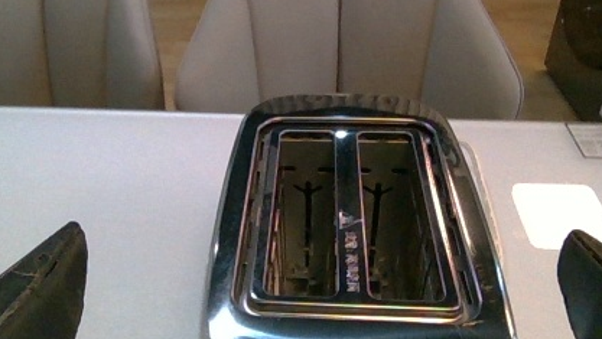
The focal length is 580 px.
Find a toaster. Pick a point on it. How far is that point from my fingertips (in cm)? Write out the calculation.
Where the fingertips would meet: at (319, 246), depth ≈ 10.0 cm
Toaster: at (358, 335), depth ≈ 26.1 cm
Ahead = object depth - fingertip depth = 26.1 - 10.0 = 16.1 cm
Right of the fingertips ≈ 3.1 cm
Down from the fingertips ≈ 7.7 cm
Straight-line distance = sqrt(ahead^2 + right^2 + down^2) = sqrt(16.1^2 + 3.1^2 + 7.7^2) = 18.1 cm
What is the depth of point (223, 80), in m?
0.842
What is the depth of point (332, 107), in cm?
41.6
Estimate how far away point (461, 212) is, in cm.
32.8
